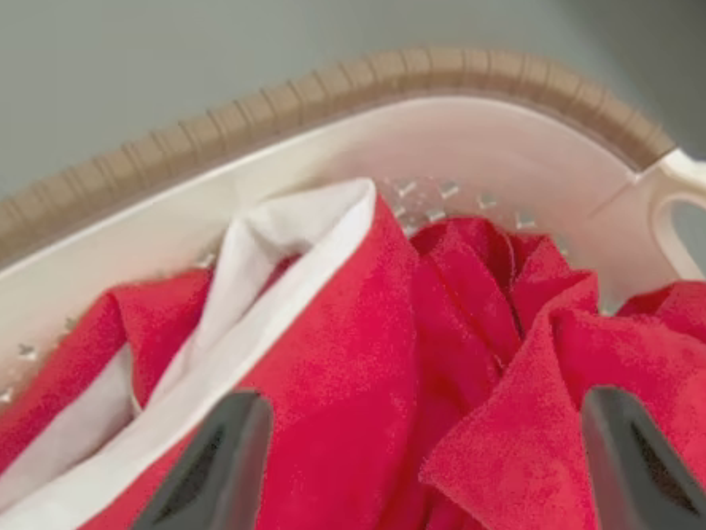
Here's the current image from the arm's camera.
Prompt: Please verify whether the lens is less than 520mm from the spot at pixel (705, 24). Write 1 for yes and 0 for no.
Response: 1

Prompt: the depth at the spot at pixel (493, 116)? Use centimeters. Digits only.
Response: 20.8

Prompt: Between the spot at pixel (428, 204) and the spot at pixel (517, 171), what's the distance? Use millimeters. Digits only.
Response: 28

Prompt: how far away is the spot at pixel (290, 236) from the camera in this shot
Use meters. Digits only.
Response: 0.202

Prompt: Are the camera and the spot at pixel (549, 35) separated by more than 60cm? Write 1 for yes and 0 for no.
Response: 0

